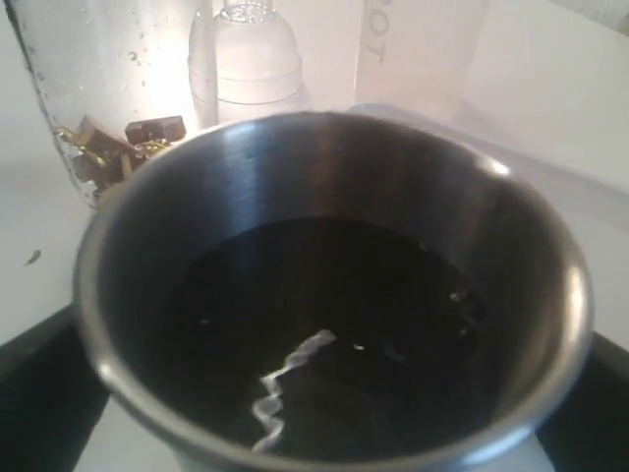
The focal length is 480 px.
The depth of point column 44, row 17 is 192 millimeters.
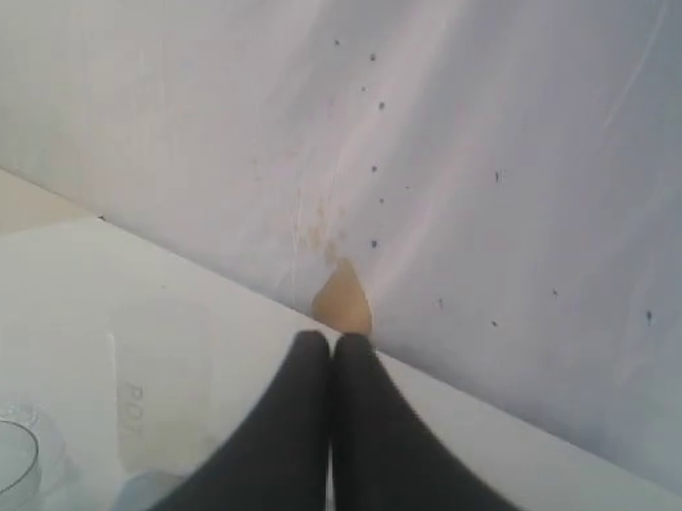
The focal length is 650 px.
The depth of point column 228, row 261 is 1105 millimeters.
